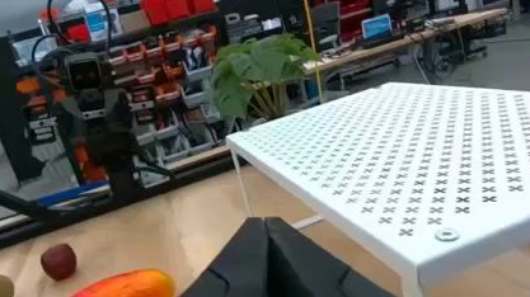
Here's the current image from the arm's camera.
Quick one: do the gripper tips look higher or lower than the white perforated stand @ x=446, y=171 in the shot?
lower

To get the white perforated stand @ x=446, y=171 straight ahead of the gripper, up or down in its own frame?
down

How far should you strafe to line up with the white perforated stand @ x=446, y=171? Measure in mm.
right: 120 mm

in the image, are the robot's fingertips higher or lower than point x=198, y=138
lower

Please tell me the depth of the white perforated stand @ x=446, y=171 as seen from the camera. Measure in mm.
237 mm

